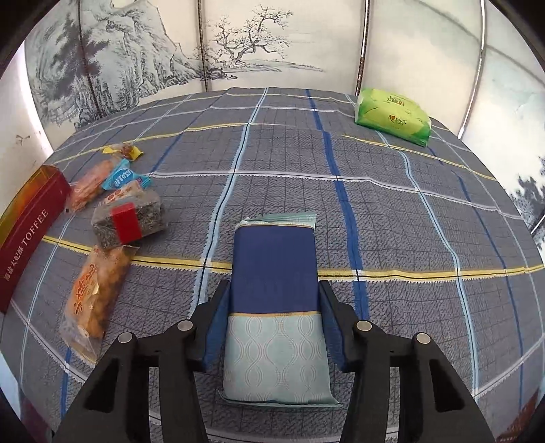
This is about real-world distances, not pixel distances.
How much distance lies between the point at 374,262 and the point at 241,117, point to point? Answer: 11.6 inches.
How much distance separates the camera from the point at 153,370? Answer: 3.5 inches.
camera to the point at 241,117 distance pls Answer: 12.0 inches.
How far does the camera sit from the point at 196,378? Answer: 3.5 inches.
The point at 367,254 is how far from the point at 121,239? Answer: 7.1 inches.
